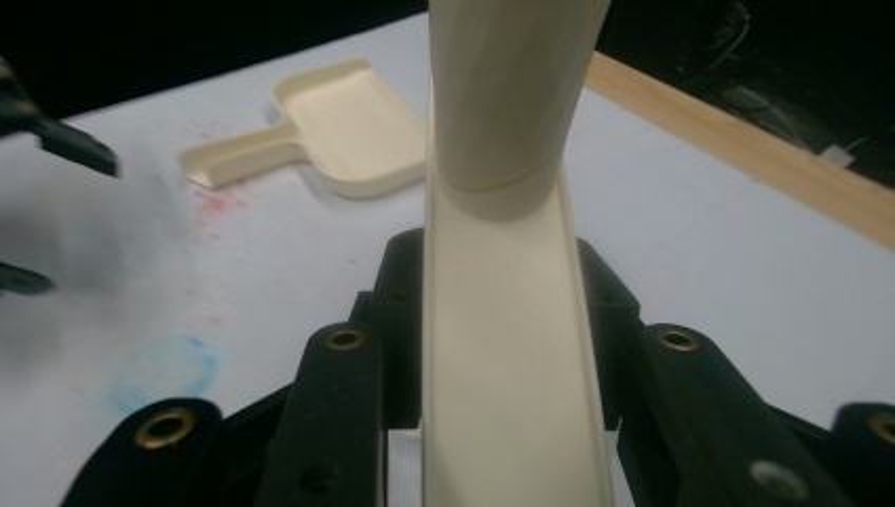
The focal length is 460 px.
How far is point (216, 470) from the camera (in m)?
0.058
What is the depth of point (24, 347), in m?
0.247
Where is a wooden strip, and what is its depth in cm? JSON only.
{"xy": [855, 201], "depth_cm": 34.3}
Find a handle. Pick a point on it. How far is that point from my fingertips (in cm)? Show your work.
Where the fingertips would meet: pixel (482, 280), depth ≈ 11.2 cm
Handle: pixel (235, 159), depth ≈ 32.5 cm
Ahead = object depth - fingertip depth = 32.5 - 11.2 = 21.3 cm
Right of the fingertips ≈ -15.9 cm
Down from the fingertips ≈ -7.3 cm
Total distance = √(ahead² + right² + down²) = √(21.3² + (-15.9)² + (-7.3)²) = 27.6 cm
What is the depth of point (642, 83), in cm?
46.1
